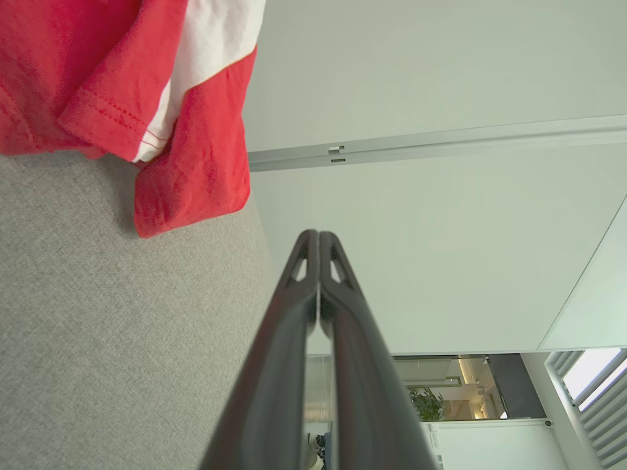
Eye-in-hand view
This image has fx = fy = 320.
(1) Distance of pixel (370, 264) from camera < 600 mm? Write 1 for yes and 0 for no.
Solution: 0
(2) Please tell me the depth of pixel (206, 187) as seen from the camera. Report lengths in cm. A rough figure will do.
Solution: Somewhere near 17 cm.
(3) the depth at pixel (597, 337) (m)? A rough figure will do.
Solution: Its depth is about 1.02 m.
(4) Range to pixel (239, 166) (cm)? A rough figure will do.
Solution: 18 cm, roughly.
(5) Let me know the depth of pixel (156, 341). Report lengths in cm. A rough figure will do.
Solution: Its depth is about 19 cm.
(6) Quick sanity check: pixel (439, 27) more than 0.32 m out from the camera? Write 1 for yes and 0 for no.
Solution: 1
